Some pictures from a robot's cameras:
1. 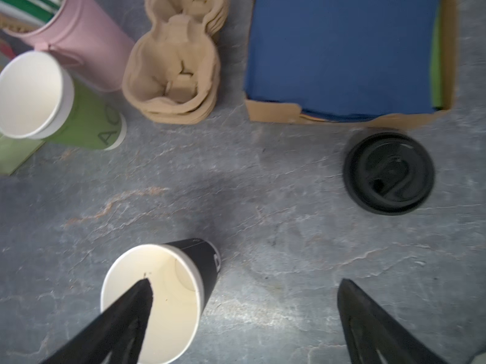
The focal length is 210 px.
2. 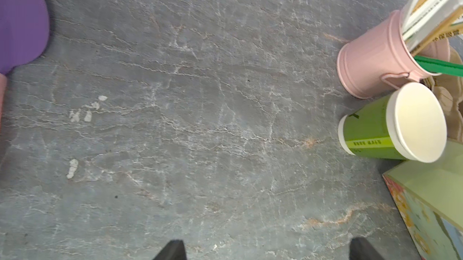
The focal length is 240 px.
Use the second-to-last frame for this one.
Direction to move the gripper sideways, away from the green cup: right.
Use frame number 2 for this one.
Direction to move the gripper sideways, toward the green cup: right.
